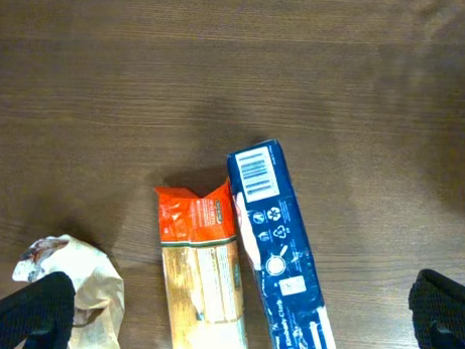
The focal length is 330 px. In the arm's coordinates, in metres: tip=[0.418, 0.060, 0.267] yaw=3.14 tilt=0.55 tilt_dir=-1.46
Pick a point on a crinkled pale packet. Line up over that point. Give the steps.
Crinkled pale packet: at (55, 254)
Going straight down, the gripper lands at: (267, 231)
Error right in the image: about -0.216 m
Error up in the image: about -0.028 m
Image right, in the arm's axes = (cos(yaw), sin(yaw)) = (cos(3.14), sin(3.14)) = (-1.000, 0.002)
Image up, in the arm's axes = (-sin(yaw), cos(yaw)) = (-0.002, -1.000)
Move = error right * image right + error up * image up = -0.216 * (-1.000, 0.002) + (-0.028) * (-0.002, -1.000) = (0.216, 0.028) m
New position = tip + move = (0.418, 0.060) + (0.216, 0.028) = (0.634, 0.088) m
Length of the move = sqrt(0.216^2 + 0.028^2) = 0.218 m
Lined up before the move (within 0.02 m)? 0.218 >= 0.02, so no
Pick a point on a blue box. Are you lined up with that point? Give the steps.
Blue box: at (273, 230)
Going straight down, the gripper lands at: (267, 231)
Error right in the image: about 0.006 m
Error up in the image: about 0.001 m
Image right, in the arm's axes = (cos(yaw), sin(yaw)) = (cos(3.14), sin(3.14)) = (-1.000, 0.002)
Image up, in the arm's axes = (-sin(yaw), cos(yaw)) = (-0.002, -1.000)
Move = error right * image right + error up * image up = 0.006 * (-1.000, 0.002) + 0.001 * (-0.002, -1.000) = (-0.006, -0.001) m
New position = tip + move = (0.418, 0.060) + (-0.006, -0.001) = (0.412, 0.059) m
Length of the move = sqrt((-0.006)^2 + (-0.001)^2) = 0.006 m
Lined up (within 0.02 m)? 0.006 < 0.02, so yes
